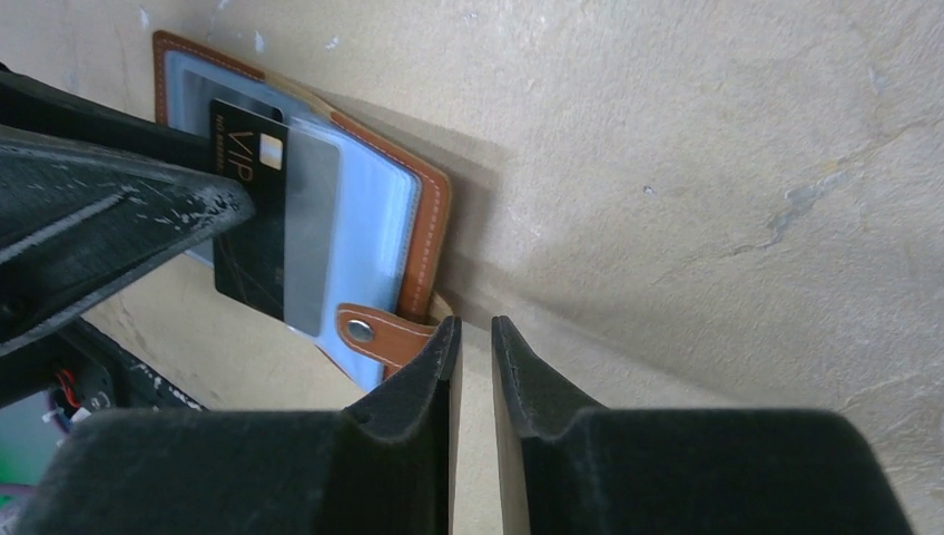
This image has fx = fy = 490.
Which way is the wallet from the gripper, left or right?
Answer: Left.
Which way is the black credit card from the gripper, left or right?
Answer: Left.
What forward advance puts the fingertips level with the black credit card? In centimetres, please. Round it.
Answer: 6 cm.
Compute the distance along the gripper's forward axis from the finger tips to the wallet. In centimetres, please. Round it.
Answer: 4 cm.
